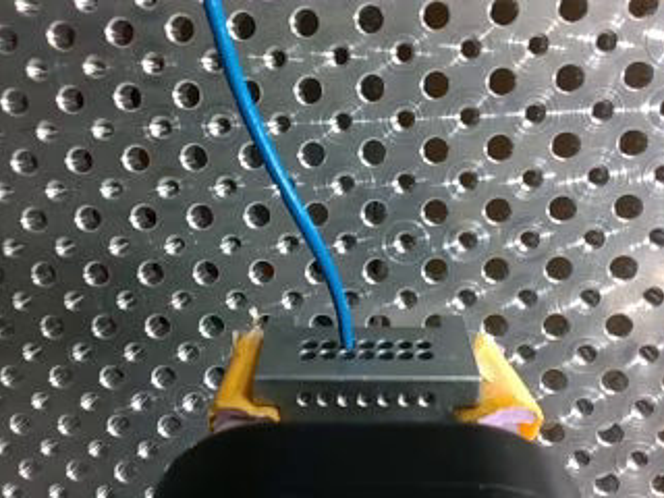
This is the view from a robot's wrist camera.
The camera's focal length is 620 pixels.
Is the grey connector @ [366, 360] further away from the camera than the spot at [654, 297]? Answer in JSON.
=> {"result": false}
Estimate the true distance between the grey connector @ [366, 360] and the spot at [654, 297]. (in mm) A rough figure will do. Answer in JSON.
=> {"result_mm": 133}
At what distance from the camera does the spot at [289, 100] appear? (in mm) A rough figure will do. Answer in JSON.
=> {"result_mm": 203}
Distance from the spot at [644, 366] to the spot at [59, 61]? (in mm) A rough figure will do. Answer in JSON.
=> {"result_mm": 220}
